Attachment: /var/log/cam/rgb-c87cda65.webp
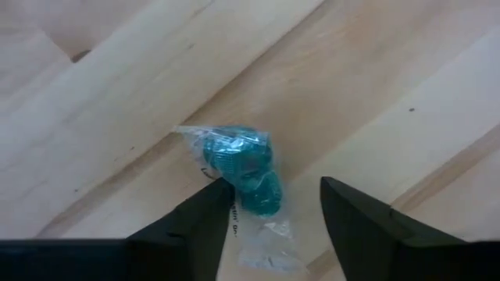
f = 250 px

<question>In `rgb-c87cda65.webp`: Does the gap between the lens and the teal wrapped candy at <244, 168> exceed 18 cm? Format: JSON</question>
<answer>{"answer": false}</answer>
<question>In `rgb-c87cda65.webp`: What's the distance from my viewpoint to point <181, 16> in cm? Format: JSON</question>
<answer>{"answer_cm": 8.2}</answer>
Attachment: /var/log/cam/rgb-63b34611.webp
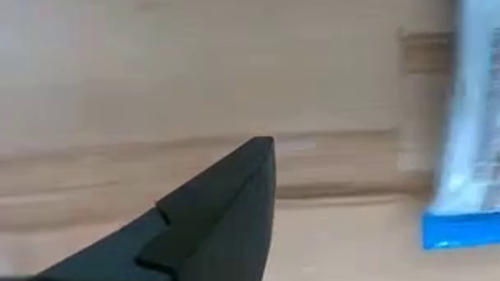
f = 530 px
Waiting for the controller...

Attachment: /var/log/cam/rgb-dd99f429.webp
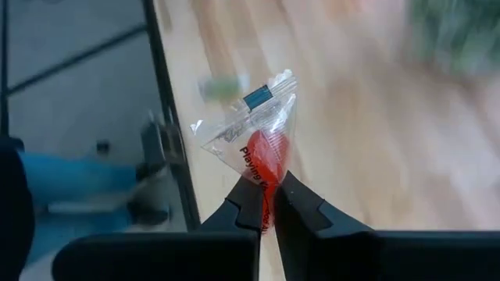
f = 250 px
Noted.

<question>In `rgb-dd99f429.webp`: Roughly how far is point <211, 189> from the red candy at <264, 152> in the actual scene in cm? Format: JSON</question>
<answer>{"answer_cm": 23.2}</answer>
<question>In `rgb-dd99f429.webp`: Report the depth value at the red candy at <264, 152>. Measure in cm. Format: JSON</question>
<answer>{"answer_cm": 9.4}</answer>
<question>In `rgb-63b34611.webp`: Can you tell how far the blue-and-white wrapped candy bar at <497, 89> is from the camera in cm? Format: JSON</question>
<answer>{"answer_cm": 13.7}</answer>
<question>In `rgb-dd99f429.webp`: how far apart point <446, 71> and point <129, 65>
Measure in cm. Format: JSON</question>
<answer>{"answer_cm": 149.3}</answer>
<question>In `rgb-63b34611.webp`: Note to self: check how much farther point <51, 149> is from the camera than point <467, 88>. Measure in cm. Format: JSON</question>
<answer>{"answer_cm": 3.0}</answer>
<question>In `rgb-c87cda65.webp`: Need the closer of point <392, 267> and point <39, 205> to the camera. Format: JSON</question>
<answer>{"answer": "point <392, 267>"}</answer>
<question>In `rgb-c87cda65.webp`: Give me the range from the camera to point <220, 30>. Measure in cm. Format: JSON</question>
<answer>{"answer_cm": 8.5}</answer>
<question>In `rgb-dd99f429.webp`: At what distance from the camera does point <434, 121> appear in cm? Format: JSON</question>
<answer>{"answer_cm": 26.1}</answer>
